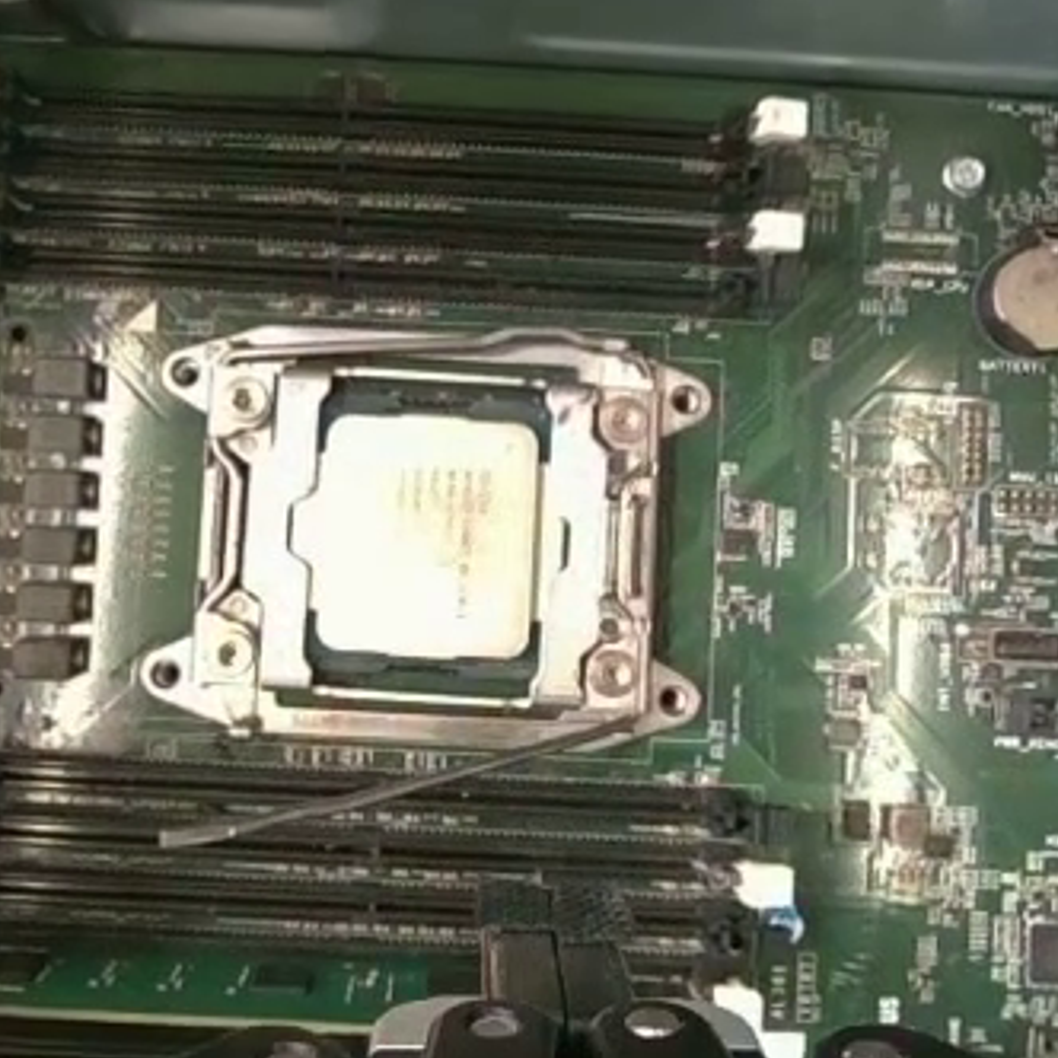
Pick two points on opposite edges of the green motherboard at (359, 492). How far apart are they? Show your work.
True size ≈ 17.8 cm
Edge pixels: (355, 58), (364, 1027)
Size in the image = sqrt((364 - 355)^2 + (1027 - 58)^2) = 969 px
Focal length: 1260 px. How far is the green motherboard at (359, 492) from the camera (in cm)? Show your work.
Depth = focal length * true size / size in the image = 1260 * 17.8 / 969 = 23.1 cm
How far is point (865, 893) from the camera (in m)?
0.236
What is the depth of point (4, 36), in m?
0.244
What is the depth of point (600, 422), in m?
0.235
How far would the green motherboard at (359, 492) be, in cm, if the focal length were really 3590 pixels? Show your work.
Depth = focal length * true size / size in the image = 3590 * 17.8 / 969 = 65.9 cm
